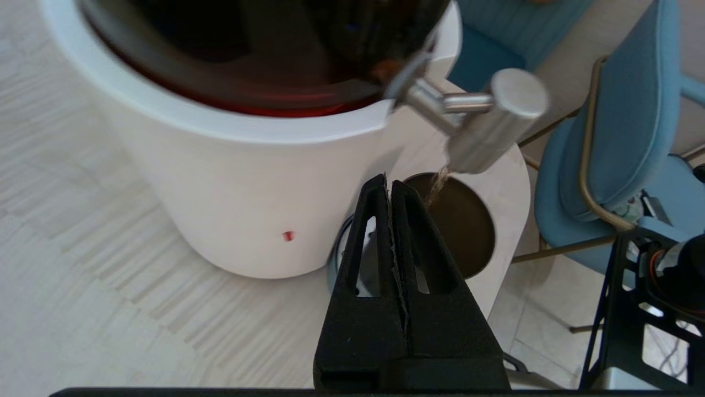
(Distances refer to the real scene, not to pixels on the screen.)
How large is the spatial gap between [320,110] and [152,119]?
70 mm

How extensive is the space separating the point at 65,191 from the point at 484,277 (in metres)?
0.450

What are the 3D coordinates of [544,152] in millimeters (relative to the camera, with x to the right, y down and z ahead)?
(609, -167, 1126)

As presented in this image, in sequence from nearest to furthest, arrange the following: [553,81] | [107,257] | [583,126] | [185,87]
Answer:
[185,87], [107,257], [583,126], [553,81]

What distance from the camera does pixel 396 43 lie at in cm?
15.2

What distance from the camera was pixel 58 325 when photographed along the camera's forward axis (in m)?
0.306

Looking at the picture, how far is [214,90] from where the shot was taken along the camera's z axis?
149mm

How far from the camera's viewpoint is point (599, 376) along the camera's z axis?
44.0cm

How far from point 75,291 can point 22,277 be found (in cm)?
4.7

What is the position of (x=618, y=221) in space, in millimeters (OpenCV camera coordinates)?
(539, 32, 716)

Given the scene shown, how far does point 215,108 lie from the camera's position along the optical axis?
6.04 inches

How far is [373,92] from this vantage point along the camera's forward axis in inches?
6.63

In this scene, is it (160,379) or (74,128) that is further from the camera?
(74,128)

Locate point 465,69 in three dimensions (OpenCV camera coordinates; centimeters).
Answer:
(33.5, -40.0, 105.4)

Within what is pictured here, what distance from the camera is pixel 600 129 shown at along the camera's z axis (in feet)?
2.622

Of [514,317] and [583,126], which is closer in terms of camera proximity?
[583,126]

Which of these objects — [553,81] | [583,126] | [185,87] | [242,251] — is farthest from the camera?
[553,81]

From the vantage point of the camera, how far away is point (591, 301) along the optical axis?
1294 millimetres

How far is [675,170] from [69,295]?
1.388 meters

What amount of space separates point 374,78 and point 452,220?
0.126 metres

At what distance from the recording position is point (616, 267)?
0.510 metres

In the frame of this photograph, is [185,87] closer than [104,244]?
Yes

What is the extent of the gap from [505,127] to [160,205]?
13.50 inches
